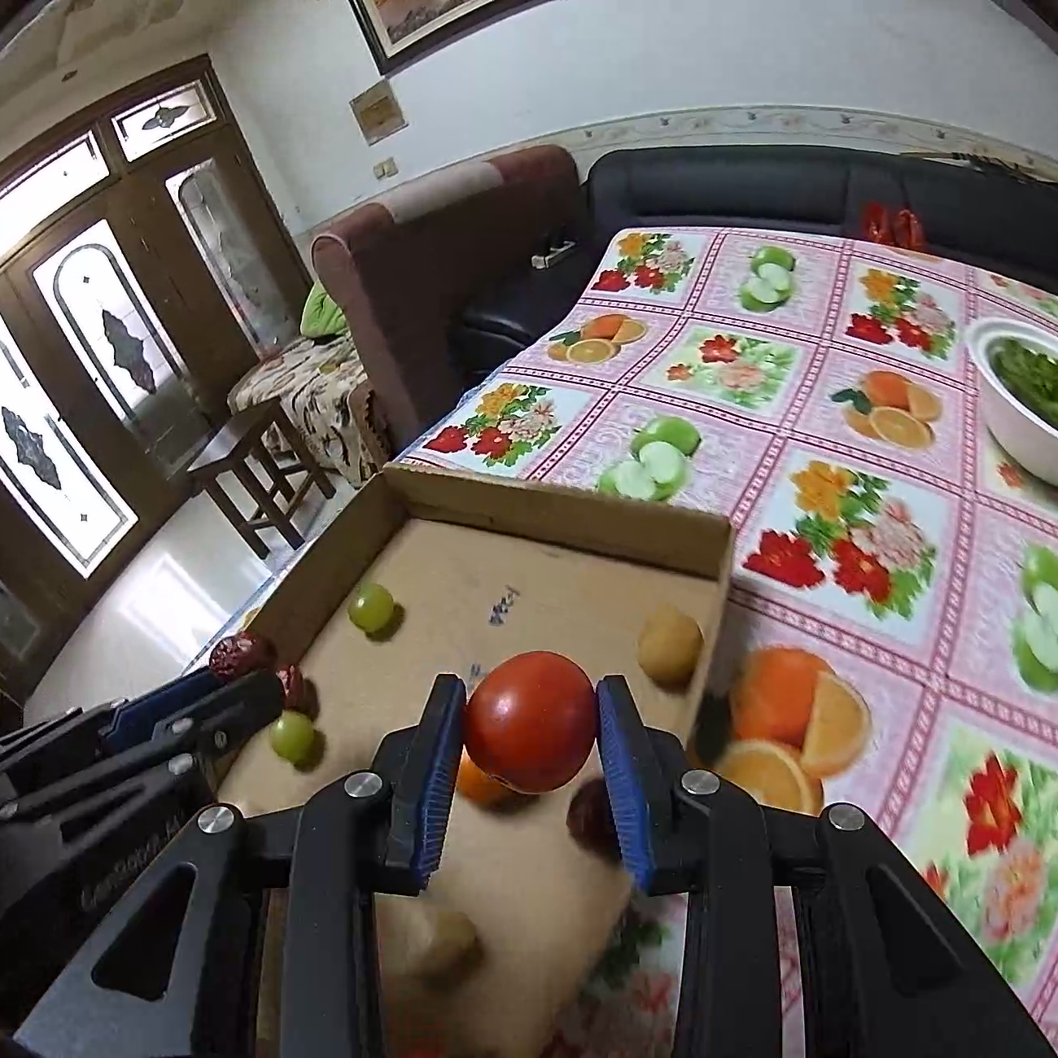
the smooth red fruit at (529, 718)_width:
1.2 inches
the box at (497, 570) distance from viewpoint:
10.2 inches
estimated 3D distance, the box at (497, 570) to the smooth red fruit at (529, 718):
6.1 inches
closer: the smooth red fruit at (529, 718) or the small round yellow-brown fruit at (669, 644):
the smooth red fruit
